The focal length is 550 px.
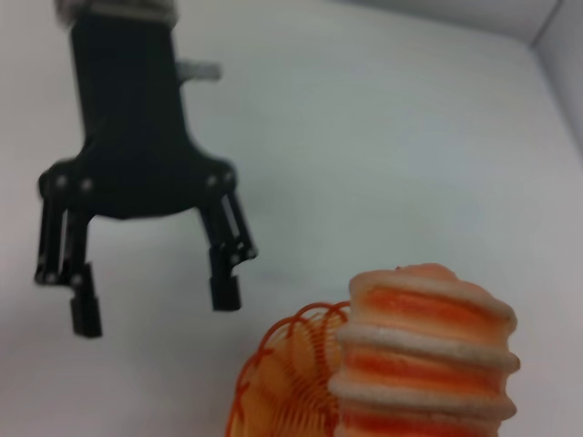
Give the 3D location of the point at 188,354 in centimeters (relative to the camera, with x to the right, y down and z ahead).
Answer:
(-6.7, 8.3, 34.0)

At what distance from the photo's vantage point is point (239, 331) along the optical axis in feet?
1.17

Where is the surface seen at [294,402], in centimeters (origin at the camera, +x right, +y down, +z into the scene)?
(-0.2, 10.7, 32.4)

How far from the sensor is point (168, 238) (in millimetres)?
388

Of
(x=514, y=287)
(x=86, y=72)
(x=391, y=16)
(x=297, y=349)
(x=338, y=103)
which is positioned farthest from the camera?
(x=391, y=16)

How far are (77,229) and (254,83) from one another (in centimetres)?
32.8

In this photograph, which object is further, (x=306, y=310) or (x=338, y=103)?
(x=338, y=103)

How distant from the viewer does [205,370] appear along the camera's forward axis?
336mm

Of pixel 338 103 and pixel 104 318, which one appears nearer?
pixel 104 318

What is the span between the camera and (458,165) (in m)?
0.50

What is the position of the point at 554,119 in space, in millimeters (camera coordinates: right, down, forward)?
(266, -104, 578)

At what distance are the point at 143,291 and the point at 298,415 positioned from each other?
0.13m

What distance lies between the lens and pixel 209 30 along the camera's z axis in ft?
1.79

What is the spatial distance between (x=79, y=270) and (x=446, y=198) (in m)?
0.34

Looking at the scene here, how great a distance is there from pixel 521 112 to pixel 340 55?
0.643 ft

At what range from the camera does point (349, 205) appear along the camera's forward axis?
17.47 inches

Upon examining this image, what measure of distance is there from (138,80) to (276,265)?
19.2cm

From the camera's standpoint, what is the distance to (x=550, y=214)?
48.8cm

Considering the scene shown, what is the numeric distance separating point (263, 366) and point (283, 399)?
0.073 ft

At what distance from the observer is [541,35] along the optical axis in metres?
0.68

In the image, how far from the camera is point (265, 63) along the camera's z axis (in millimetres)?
532

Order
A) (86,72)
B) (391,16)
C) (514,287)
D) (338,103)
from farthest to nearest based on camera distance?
(391,16) → (338,103) → (514,287) → (86,72)

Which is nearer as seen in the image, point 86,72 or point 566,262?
point 86,72
